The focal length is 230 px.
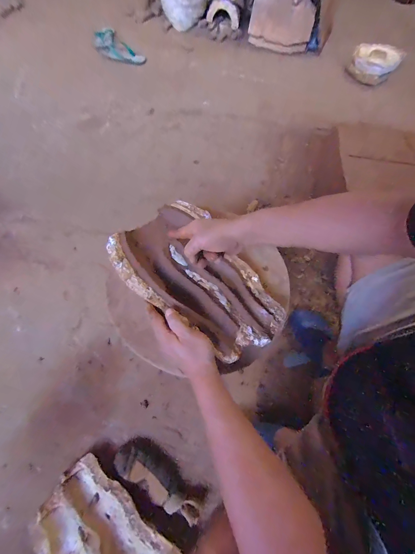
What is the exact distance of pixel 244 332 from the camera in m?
0.424

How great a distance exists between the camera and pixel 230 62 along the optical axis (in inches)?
54.02

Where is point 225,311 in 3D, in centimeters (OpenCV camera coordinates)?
(3.3, 6.3, 42.5)

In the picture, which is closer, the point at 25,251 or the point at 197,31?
the point at 25,251

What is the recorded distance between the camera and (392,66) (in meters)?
1.461

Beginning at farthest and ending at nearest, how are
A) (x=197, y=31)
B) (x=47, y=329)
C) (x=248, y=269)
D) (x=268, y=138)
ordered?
(x=197, y=31) > (x=268, y=138) > (x=47, y=329) > (x=248, y=269)

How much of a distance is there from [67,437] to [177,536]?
1.125ft

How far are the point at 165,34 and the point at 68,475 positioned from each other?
2058 millimetres

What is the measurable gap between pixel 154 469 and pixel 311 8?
2.362 meters

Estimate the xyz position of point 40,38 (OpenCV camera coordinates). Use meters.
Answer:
(-0.918, -1.303, 1.275)

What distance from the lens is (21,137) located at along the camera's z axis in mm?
850

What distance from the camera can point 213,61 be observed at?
1.384 m

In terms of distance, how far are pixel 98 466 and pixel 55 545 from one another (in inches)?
5.79

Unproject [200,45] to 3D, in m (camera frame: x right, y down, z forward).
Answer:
(-0.039, -1.351, 1.359)

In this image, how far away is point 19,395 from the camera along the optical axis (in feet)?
2.075

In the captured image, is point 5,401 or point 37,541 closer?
point 37,541

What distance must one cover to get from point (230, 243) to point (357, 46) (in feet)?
6.472

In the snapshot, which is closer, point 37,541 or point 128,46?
point 37,541

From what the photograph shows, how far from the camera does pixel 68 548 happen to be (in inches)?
19.14

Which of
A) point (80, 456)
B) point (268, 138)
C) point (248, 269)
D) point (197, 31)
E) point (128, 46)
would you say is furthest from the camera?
point (197, 31)

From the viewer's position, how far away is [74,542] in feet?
1.605

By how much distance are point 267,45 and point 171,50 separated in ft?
2.191

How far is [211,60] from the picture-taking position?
4.537 feet
